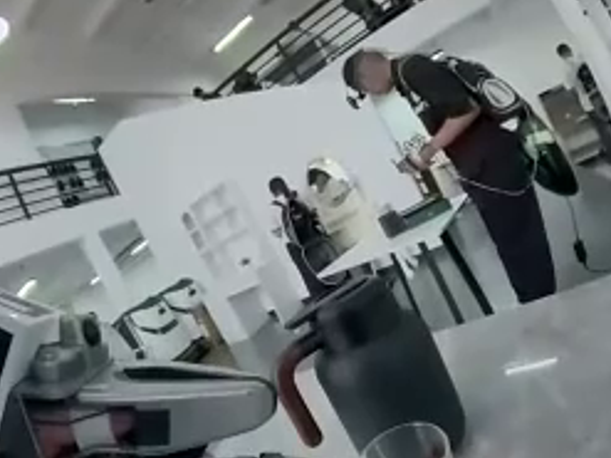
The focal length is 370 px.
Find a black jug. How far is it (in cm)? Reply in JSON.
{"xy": [382, 365], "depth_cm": 34.7}
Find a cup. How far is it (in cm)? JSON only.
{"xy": [414, 451], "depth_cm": 29.9}
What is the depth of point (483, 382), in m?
0.447
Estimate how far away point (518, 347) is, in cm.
46.5
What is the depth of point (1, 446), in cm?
14.9
